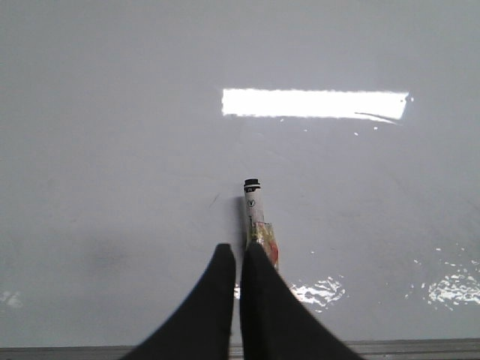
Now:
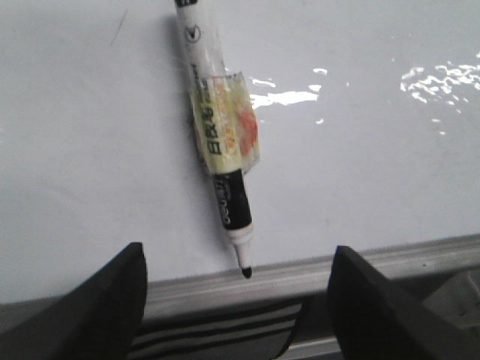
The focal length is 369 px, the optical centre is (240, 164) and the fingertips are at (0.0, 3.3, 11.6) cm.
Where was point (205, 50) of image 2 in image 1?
[256, 210]
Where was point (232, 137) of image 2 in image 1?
[265, 252]
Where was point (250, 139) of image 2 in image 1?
[274, 258]
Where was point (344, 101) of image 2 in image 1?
[325, 244]
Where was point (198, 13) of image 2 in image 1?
[254, 195]
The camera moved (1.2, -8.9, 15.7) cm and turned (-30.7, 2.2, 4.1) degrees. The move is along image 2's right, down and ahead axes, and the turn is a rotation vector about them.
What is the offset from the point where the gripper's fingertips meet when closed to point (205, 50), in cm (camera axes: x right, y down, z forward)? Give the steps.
Same point in image 1: (256, 210)
Lens distortion: small
With the camera's turn undone = (256, 210) rotated by (30.7, -2.2, -4.1) degrees = (238, 2)
Shift in y = 2 - 50 = -48 px
Pixels from centre = 2 - 164 = -162 px
Depth = (focal length * move down - pixels from centre * move ahead) / shift = (369 * (-8.9) - (-162) * 15.7) / (-48) = (-3284.1 - (-2543.4)) / (-48) = -740.7 / (-48) = 15.4 cm
Right of the camera = (x - centre x) * depth / focal length = (205 - 240) * 15.4 / 369 = -1.5 cm
Down from the camera = (y - centre y) * depth / focal length = (50 - 164) * 15.4 / 369 = -4.8 cm
From the fingertips = (right, down, depth) - fingertips = (-1.5, -4.8, 15.4) - (0.0, 3.3, 11.6) = (-1.5, -8.1, 3.8) cm
Between the fingers? no
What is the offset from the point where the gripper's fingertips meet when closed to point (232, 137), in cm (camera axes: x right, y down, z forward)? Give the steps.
Same point in image 1: (265, 252)
Lens distortion: small
With the camera's turn undone = (265, 252) rotated by (30.7, -2.2, -4.1) degrees = (250, 48)
Shift in y = 48 - 137 = -89 px
Pixels from centre = 48 - 164 = -116 px
Depth = (focal length * move down - pixels from centre * move ahead) / shift = (369 * (-8.9) - (-116) * 15.7) / (-89) = (-3284.1 - (-1821.2)) / (-89) = -1462.9 / (-89) = 16.4 cm
Right of the camera = (x - centre x) * depth / focal length = (232 - 240) * 16.4 / 369 = -0.4 cm
Down from the camera = (y - centre y) * depth / focal length = (137 - 164) * 16.4 / 369 = -1.2 cm
From the fingertips = (right, down, depth) - fingertips = (-0.4, -1.2, 16.4) - (0.0, 3.3, 11.6) = (-0.4, -4.5, 4.8) cm
Between the fingers? no
